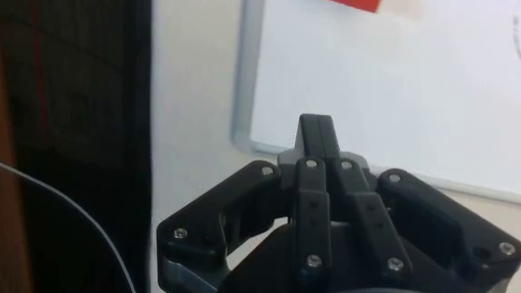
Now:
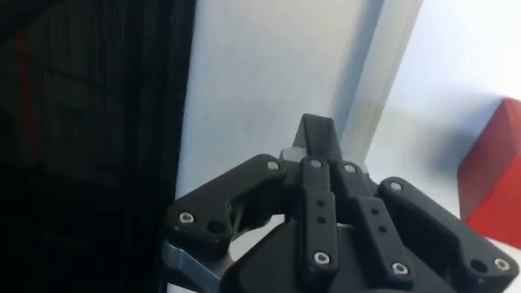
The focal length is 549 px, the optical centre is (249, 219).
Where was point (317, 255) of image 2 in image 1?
moved
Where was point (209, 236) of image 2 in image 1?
moved
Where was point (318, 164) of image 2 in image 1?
moved
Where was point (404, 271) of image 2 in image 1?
moved
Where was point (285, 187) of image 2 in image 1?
moved
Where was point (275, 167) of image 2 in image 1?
moved
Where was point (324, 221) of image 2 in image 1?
moved
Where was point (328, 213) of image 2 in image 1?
moved
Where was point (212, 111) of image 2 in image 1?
out of view
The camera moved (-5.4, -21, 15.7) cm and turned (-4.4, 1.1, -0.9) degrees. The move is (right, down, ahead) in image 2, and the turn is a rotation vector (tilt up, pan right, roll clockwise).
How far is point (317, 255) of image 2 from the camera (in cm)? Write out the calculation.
Same point in image 1: it moved, so can't triangulate
Depth by eye ≈ 13.8 cm
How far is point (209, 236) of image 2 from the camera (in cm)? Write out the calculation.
Same point in image 1: it moved, so can't triangulate
Depth by eye ≈ 15.0 cm
